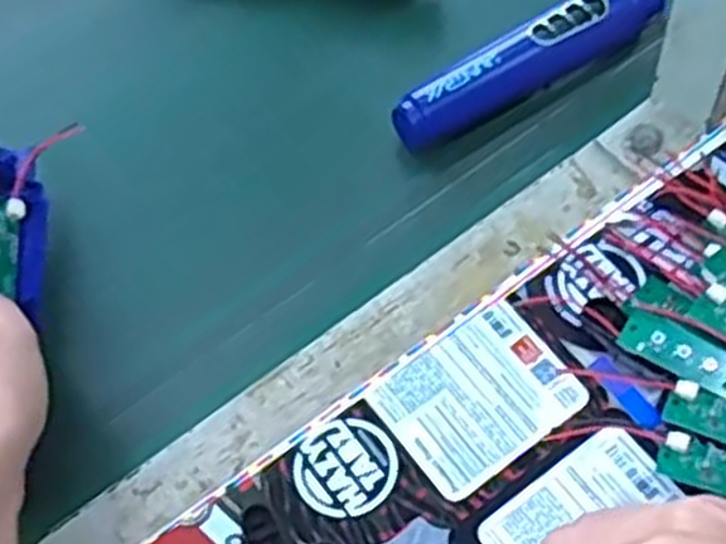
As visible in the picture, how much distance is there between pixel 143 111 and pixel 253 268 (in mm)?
113

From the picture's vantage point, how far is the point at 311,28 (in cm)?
60.5

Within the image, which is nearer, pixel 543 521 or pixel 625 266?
pixel 543 521

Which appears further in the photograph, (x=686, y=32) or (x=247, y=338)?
(x=247, y=338)

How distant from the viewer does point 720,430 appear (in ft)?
1.318

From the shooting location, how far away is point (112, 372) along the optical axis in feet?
1.894

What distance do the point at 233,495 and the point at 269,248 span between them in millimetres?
224

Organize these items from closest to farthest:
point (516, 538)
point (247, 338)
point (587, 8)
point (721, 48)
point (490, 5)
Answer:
point (516, 538), point (721, 48), point (587, 8), point (247, 338), point (490, 5)

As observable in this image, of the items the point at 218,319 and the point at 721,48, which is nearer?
the point at 721,48

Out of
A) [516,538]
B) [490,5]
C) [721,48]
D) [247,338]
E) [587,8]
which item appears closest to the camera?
[516,538]

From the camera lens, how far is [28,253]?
1.628 ft

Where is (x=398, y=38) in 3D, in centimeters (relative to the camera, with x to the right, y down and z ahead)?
(2.2, -13.8, 59.7)

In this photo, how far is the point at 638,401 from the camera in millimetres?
424

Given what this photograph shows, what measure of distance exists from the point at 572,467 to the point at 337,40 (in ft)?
1.012

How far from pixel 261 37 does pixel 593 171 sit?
0.226 metres

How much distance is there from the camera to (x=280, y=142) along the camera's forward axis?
2.017 feet

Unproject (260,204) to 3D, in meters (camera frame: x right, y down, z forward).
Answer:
(-0.061, -0.040, 0.615)

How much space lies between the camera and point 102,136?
60.1cm

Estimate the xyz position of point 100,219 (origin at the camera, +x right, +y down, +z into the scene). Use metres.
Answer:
(-0.150, -0.029, 0.595)

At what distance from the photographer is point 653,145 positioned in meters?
0.507

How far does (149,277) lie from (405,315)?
0.193m

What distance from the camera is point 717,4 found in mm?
444

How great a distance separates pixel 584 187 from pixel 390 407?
0.158 m
